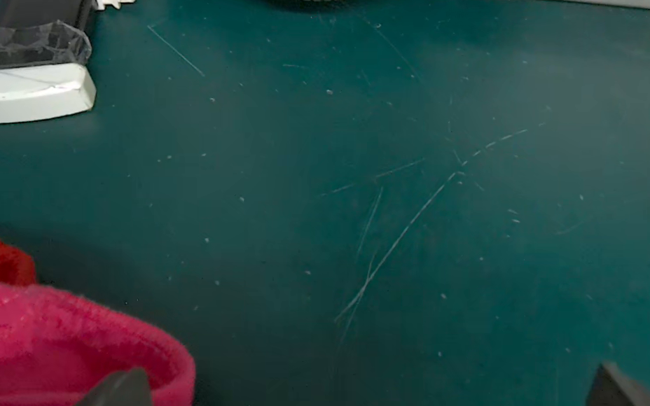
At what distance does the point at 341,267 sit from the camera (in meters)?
0.188

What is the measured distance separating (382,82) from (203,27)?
0.105 m

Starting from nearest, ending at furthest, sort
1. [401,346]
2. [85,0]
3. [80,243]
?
1. [401,346]
2. [80,243]
3. [85,0]

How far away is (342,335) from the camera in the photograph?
0.175 meters

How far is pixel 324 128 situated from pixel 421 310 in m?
0.092

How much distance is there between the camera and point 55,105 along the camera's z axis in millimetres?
225

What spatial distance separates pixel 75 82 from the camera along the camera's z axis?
0.728ft

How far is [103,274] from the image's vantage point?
0.188 m

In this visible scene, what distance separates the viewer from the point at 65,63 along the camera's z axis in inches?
8.91

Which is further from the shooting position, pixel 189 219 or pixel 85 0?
pixel 85 0

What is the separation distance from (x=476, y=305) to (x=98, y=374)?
0.411 feet

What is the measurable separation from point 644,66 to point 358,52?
0.165m

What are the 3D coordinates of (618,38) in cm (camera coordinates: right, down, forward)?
(17.9, -9.3, 26.0)

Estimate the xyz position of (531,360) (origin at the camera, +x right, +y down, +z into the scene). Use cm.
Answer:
(7.4, 5.2, 16.9)

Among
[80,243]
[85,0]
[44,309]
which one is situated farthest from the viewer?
[85,0]

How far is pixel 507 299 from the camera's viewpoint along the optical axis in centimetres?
18.0

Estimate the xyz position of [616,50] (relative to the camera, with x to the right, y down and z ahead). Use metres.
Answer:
(0.173, -0.085, 0.253)

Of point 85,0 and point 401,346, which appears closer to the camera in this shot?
point 401,346

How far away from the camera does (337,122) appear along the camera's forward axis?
22.6 centimetres

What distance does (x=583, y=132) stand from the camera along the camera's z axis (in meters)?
0.222

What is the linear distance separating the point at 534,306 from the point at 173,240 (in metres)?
0.142

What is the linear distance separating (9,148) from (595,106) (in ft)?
0.922

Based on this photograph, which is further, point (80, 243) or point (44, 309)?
point (80, 243)
